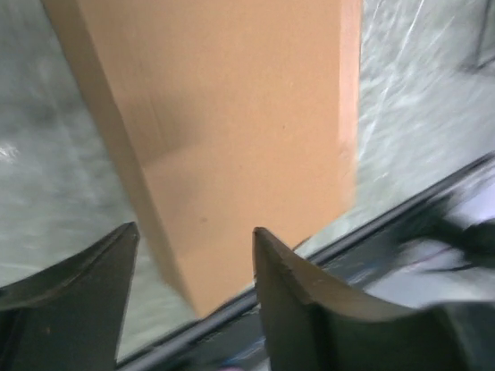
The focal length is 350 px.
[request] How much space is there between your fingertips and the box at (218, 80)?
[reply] around 87mm
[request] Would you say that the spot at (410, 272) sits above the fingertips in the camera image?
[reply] no
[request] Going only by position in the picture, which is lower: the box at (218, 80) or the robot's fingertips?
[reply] the robot's fingertips
